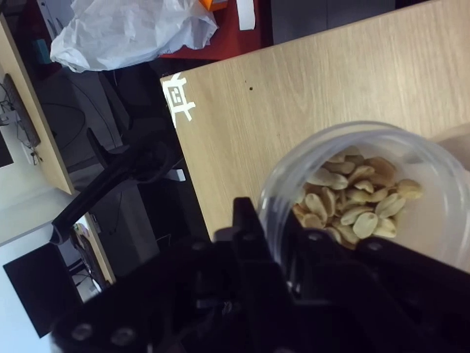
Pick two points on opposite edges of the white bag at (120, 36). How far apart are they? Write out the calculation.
True span ~ 36.5 cm
Endpoints: (58, 36), (211, 36)
Apparent span = 211 - 58 = 153 px
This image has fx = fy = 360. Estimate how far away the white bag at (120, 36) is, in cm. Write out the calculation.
Depth = focal length * true span / apparent span = 360 * 36.5 / 153 = 85.9 cm
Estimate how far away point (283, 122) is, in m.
0.569
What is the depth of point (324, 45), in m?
0.452
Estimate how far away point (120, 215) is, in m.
3.600
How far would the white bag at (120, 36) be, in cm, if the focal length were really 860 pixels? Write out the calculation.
Depth = focal length * true span / apparent span = 860 * 36.5 / 153 = 205.2 cm
